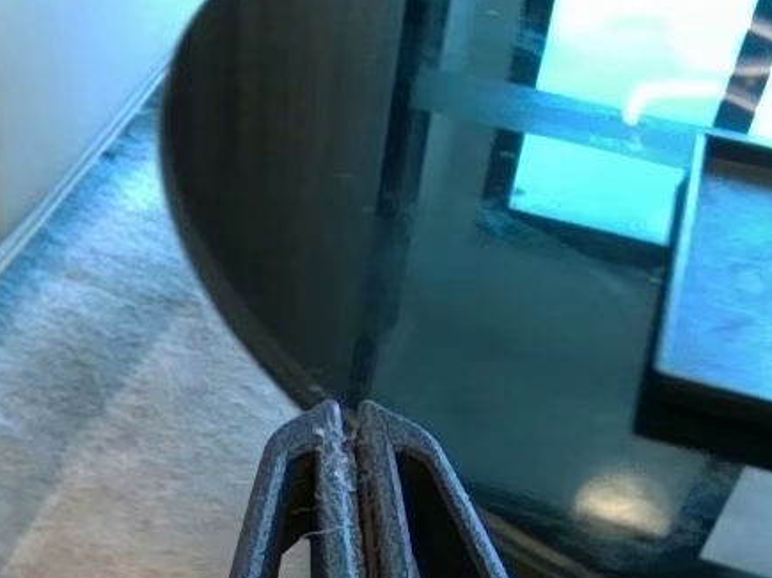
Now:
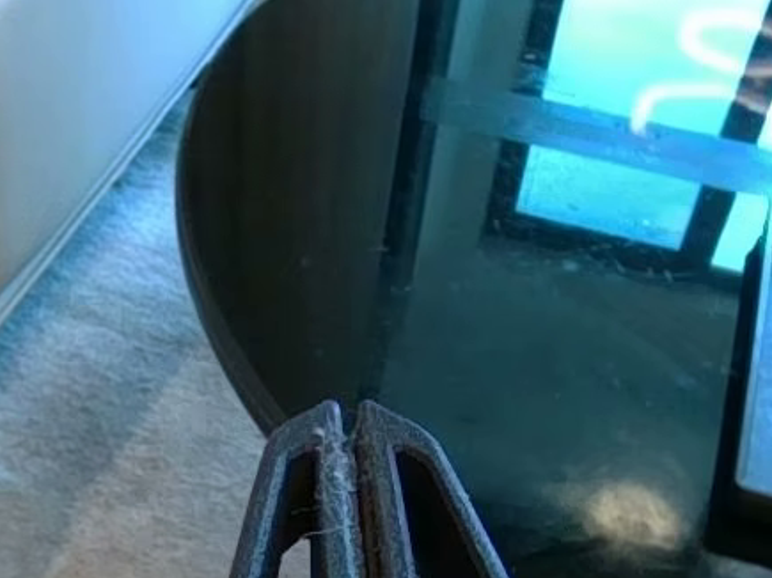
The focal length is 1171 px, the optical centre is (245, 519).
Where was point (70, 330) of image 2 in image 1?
[64, 289]
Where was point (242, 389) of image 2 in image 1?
[214, 292]
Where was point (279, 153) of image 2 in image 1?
[254, 93]
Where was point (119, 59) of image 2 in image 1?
[112, 27]
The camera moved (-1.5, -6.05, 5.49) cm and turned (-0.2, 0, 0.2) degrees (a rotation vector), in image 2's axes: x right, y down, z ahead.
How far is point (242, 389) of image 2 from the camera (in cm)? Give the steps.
Match in image 1: (214, 292)
Lens distortion: small
With the camera's turn undone = (214, 292) rotated by (0.2, 0, -0.2) degrees = (213, 288)
Shift in y = 288 - 389 = -101 px
Pixels from centre = 288 - 519 = -231 px
Depth = (focal length * move down - pixels from centre * move ahead) / shift = (1171 * (-6.05) - (-231) * 5.49) / (-101) = (-7084.55 - (-1268.19)) / (-101) = -5816.36 / (-101) = 57.6 cm
